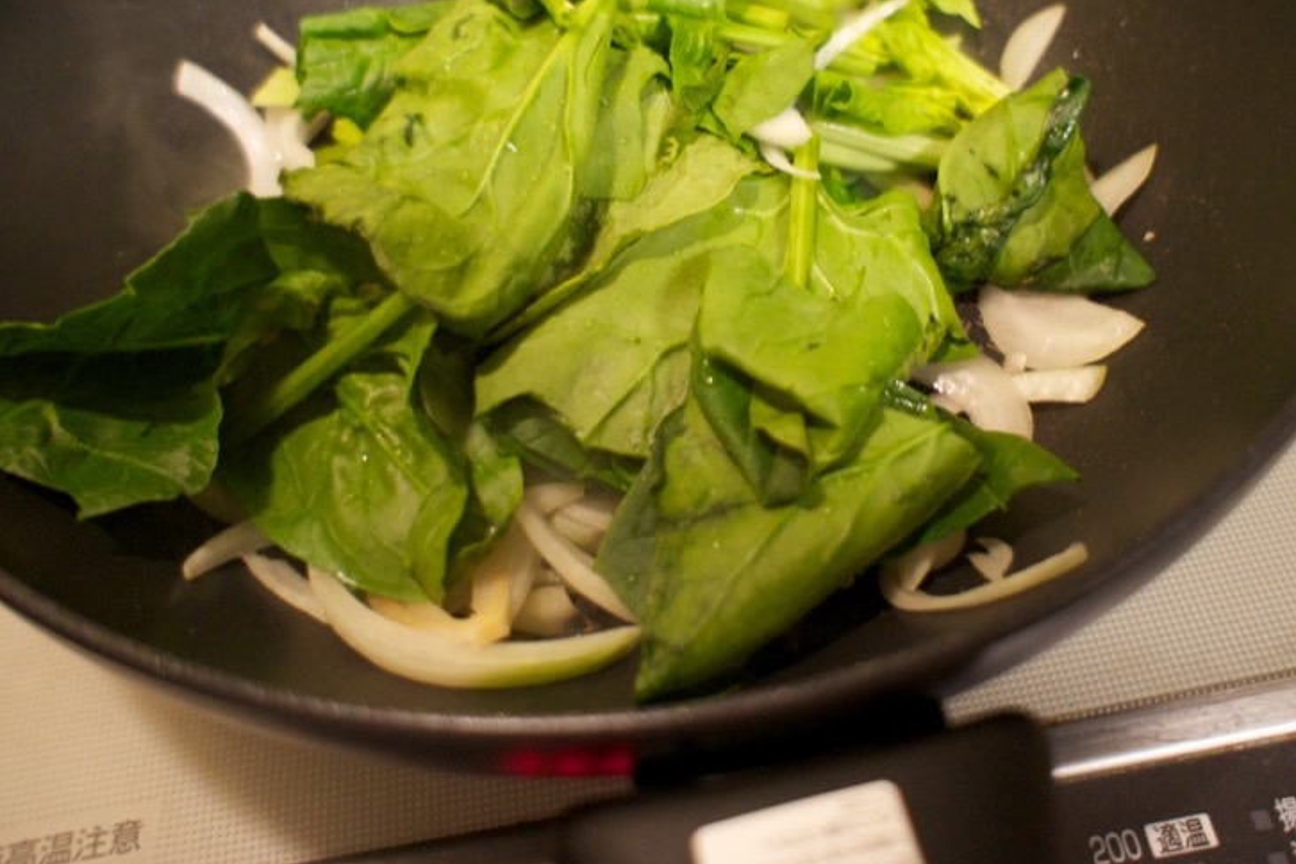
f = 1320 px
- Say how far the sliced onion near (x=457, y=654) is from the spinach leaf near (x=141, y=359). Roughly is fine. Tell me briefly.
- Around 0.07 meters.
